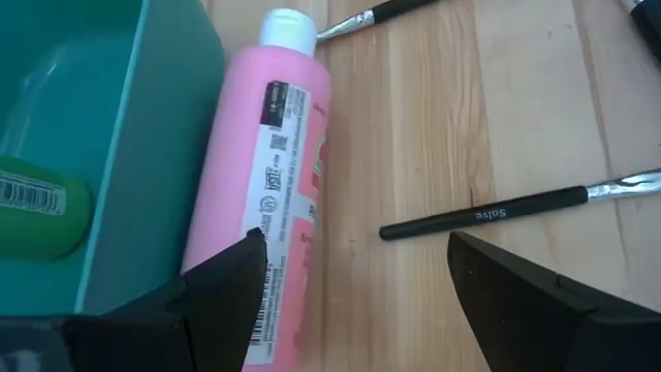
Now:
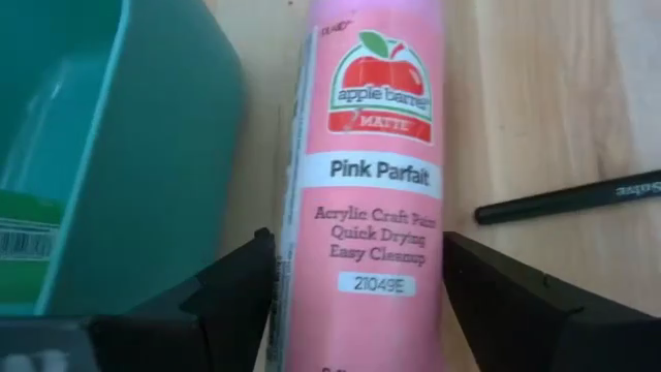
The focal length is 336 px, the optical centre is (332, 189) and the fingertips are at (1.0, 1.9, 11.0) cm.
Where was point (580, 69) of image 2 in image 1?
[462, 124]
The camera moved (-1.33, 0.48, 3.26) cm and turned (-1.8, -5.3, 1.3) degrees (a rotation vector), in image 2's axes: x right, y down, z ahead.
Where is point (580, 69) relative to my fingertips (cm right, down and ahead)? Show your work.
Match in image 1: (462, 124)
Lens distortion: small
Corrected for the turn = (462, 124) rotated by (1.8, 5.3, -1.3) degrees = (498, 107)
Parallax in x = 498 - 580 = -82 px
Pixels from centre = 498 - 332 = 166 px
Depth = (focal length * move right - pixels from centre * move ahead) / parallax = (336 * (-1.33) - 166 * 3.26) / (-82) = (-446.88 - 541.16) / (-82) = -988.04 / (-82) = 12.0 cm
Right of the camera = (x - centre x) * depth / focal length = (580 - 332) * 12.0 / 336 = 8.9 cm
Down from the camera = (y - centre y) * depth / focal length = (69 - 189) * 12.0 / 336 = -4.3 cm
From the fingertips = (right, down, depth) - fingertips = (8.9, -4.3, 12.0) - (1.0, 1.9, 11.0) = (7.9, -6.2, 1.0) cm
Is that point where the fingertips would close? no
